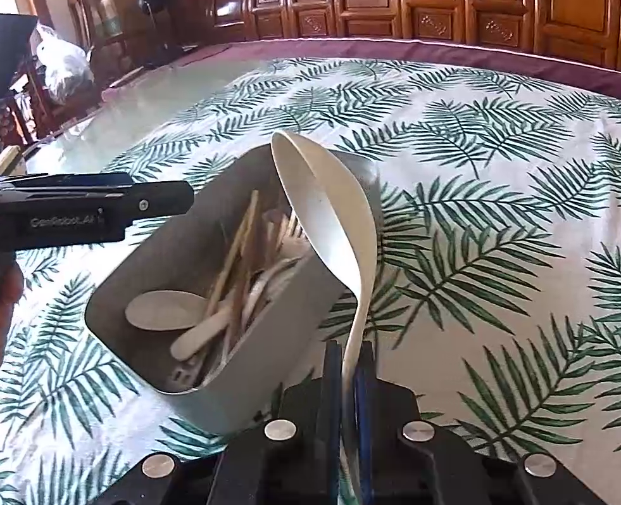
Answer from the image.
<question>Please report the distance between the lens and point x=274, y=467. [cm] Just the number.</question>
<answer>7.2</answer>
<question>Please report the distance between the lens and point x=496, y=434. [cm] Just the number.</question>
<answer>16.6</answer>
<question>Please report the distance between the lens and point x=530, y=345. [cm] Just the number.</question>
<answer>19.7</answer>
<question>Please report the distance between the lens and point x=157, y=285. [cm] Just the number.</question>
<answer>26.6</answer>
